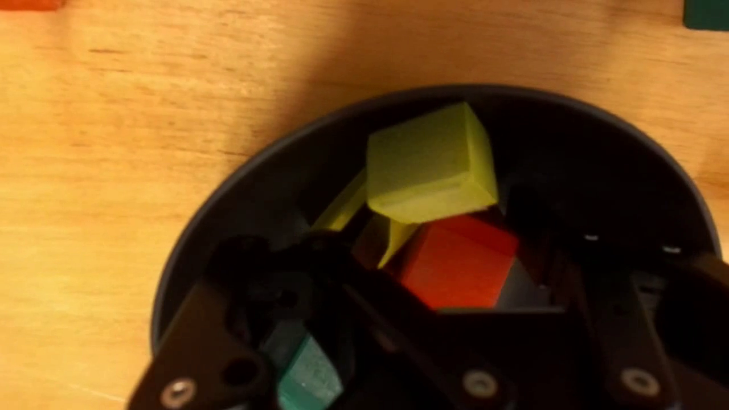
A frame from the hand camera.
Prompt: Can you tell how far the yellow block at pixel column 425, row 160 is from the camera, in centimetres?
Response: 12.2 cm.

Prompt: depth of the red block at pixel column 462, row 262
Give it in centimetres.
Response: 15.2 cm.

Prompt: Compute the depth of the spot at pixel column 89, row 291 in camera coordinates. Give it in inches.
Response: 7.0 in.

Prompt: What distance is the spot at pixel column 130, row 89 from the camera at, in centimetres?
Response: 14.9 cm.

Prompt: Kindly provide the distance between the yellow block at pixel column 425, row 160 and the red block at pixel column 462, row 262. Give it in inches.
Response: 1.9 in.

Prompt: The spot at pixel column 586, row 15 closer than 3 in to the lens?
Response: No.

